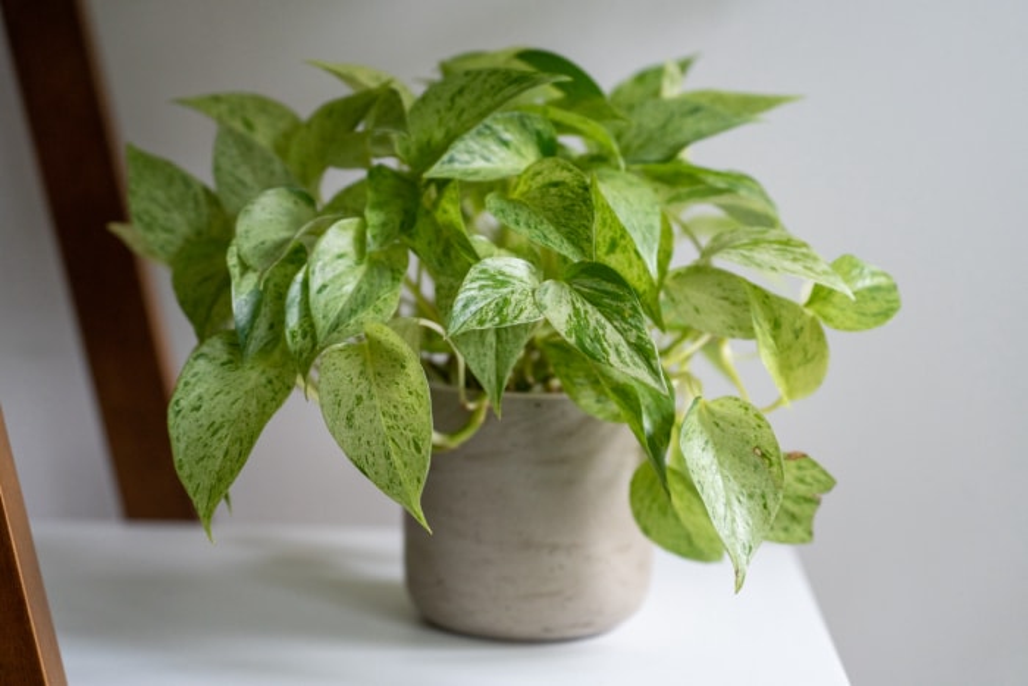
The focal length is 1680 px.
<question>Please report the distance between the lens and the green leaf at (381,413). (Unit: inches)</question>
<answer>approximately 31.0 inches</answer>
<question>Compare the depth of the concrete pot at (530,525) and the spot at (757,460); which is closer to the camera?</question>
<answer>the spot at (757,460)</answer>
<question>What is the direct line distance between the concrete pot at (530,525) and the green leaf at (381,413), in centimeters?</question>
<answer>approximately 18.1 centimeters</answer>
